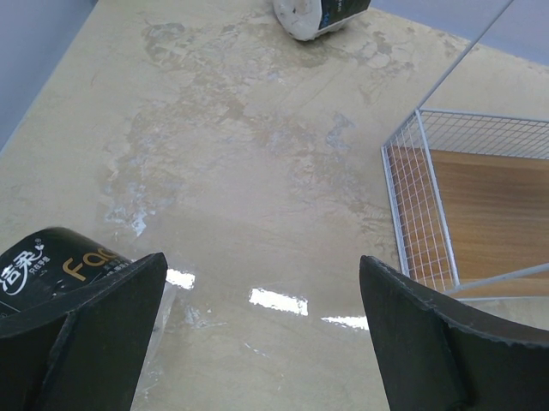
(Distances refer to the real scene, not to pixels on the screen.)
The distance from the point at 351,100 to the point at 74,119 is 34 cm.
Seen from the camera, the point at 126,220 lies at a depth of 34 cm.
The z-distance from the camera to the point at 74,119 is 37 cm.
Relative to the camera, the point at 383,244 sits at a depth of 39 cm.
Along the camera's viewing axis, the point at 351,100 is 46 cm out.
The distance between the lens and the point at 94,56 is 40 cm.
